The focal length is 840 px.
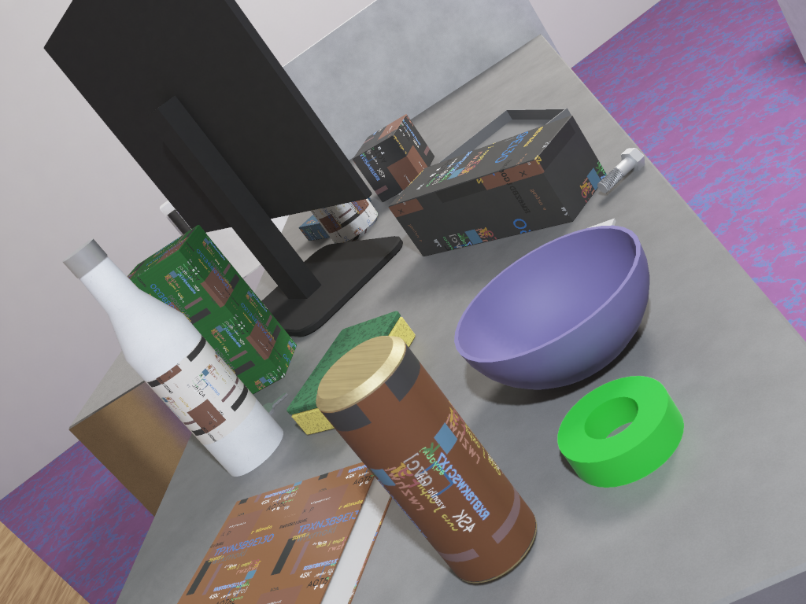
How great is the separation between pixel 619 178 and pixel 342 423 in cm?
44.3

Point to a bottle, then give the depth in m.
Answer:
(180, 366), 0.683 m

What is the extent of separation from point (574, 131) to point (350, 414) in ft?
1.504

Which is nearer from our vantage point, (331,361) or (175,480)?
(331,361)

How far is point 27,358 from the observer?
4101mm

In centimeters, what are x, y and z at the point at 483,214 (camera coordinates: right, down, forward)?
(7.7, -8.4, 80.2)

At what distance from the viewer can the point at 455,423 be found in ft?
1.356

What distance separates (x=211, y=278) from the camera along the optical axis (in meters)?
0.826

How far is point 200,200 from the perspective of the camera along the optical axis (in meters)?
1.094

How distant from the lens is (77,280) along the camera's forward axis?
4071 mm

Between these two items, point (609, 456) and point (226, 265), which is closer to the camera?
point (609, 456)

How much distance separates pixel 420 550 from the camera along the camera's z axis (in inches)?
19.40

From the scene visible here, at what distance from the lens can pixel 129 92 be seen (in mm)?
1001

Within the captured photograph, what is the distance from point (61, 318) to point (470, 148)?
3.472 m

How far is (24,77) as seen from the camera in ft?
12.463

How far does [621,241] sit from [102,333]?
396.4 cm

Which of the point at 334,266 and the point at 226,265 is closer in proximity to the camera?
the point at 226,265

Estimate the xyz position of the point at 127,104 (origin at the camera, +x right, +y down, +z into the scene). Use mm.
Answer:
(-339, -243, 1034)
